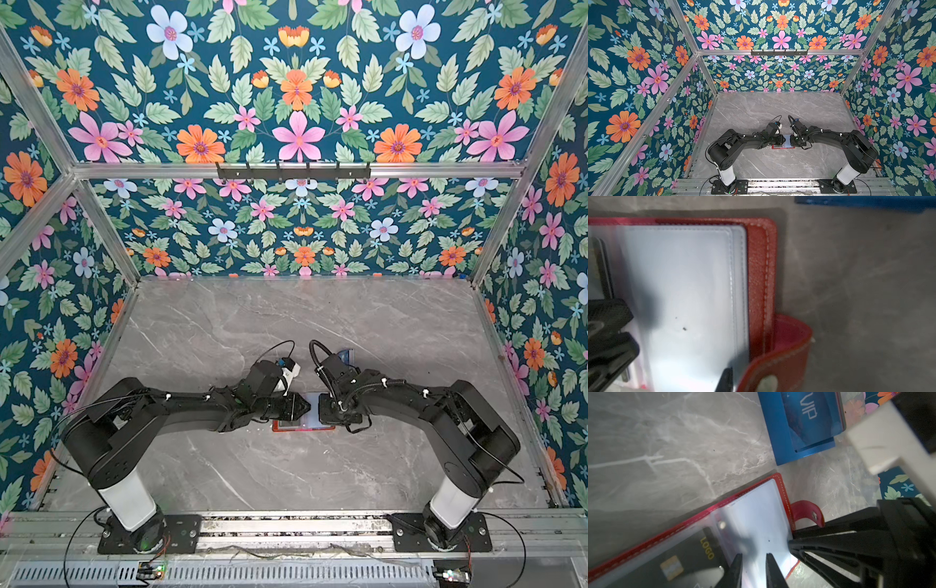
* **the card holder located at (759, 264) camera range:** 8 centimetres
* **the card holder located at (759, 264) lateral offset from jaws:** right: 1 centimetre
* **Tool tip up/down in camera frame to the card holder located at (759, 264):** up
